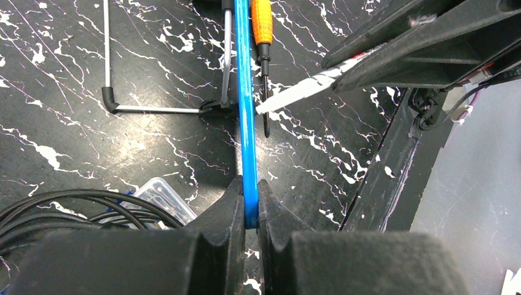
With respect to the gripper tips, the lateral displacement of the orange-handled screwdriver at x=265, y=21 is 1.4 cm right.
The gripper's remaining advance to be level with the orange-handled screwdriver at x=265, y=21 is 26.2 cm.
